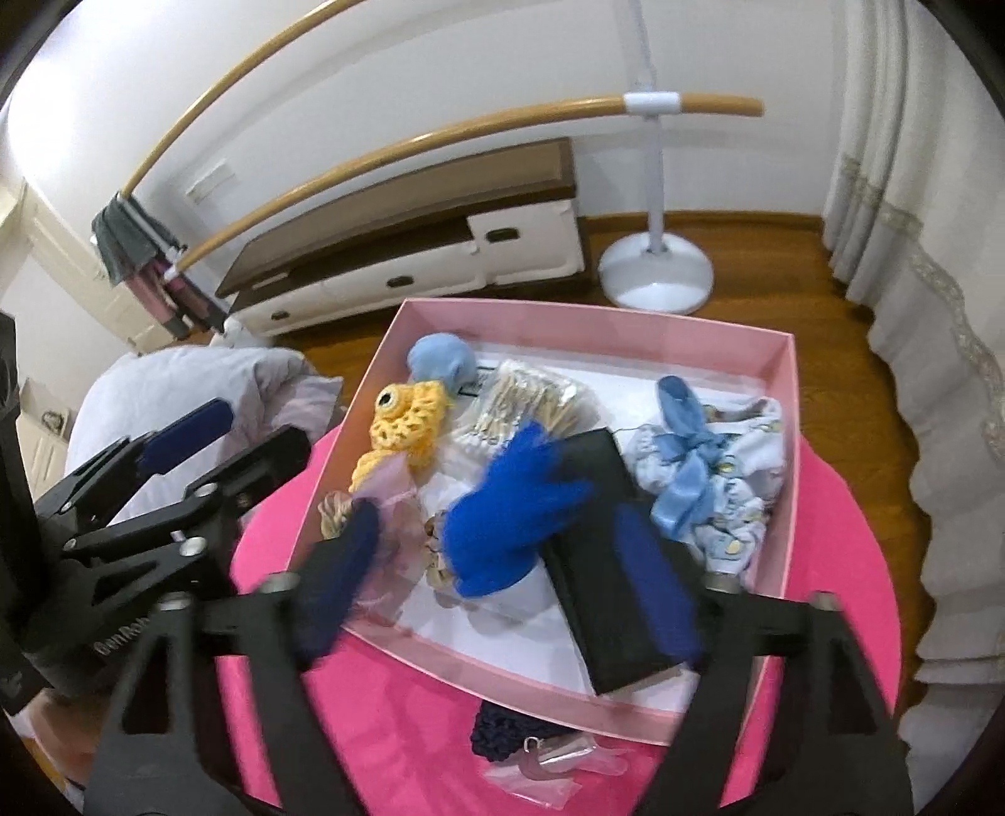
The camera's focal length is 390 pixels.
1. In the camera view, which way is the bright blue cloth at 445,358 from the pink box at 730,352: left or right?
left
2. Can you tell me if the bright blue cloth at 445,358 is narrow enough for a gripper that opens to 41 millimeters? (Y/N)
Y
